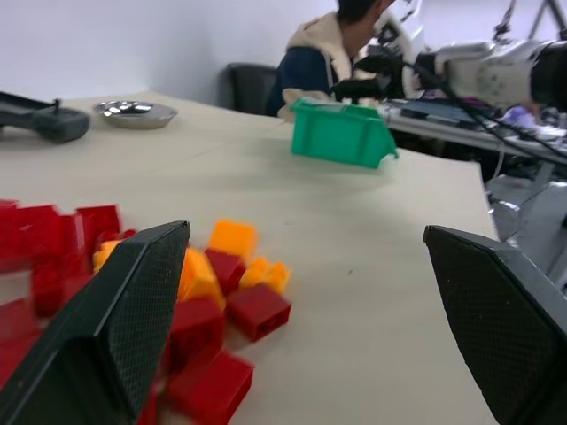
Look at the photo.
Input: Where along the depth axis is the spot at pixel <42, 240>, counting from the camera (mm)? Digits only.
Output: 219
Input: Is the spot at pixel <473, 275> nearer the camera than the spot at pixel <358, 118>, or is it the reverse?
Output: spot at pixel <473, 275>
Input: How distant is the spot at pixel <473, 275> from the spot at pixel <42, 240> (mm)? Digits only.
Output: 241
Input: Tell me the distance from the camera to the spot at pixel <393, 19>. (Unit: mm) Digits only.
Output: 459
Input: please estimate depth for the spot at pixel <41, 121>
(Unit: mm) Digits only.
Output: 452
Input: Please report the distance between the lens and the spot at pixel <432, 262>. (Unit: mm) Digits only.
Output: 99
